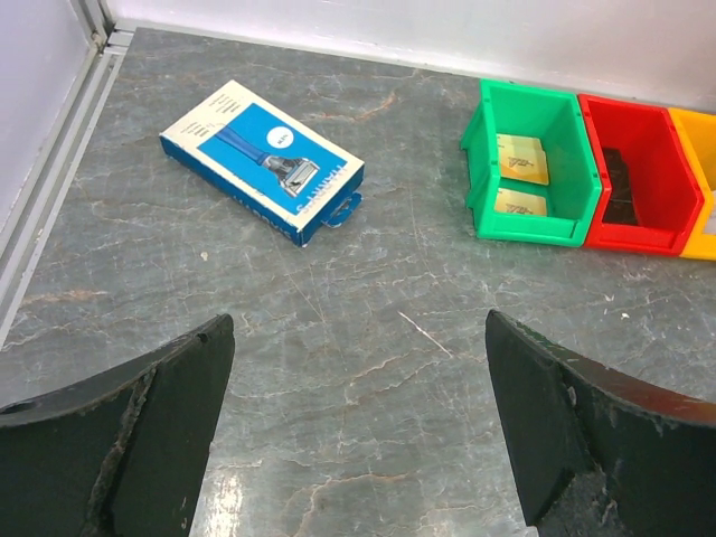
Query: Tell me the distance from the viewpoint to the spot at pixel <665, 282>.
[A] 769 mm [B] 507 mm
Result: B
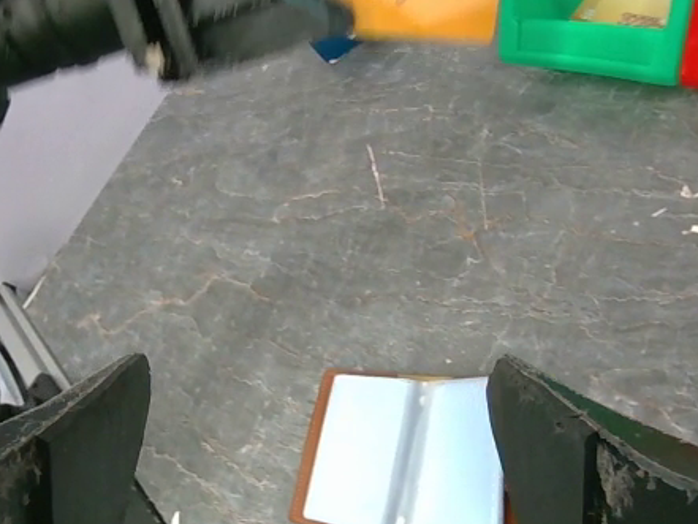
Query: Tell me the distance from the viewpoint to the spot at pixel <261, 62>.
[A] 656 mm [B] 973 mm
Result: A
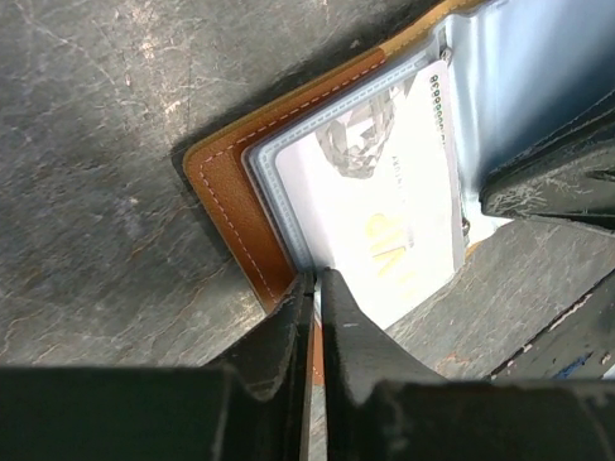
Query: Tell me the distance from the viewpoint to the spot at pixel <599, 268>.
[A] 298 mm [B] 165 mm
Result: A
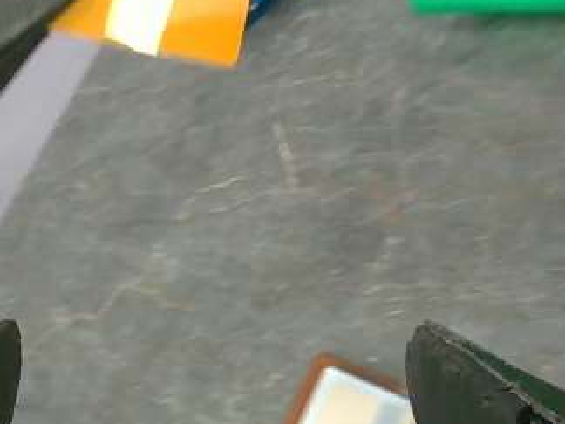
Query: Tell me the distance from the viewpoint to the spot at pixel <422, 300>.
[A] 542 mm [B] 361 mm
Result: B
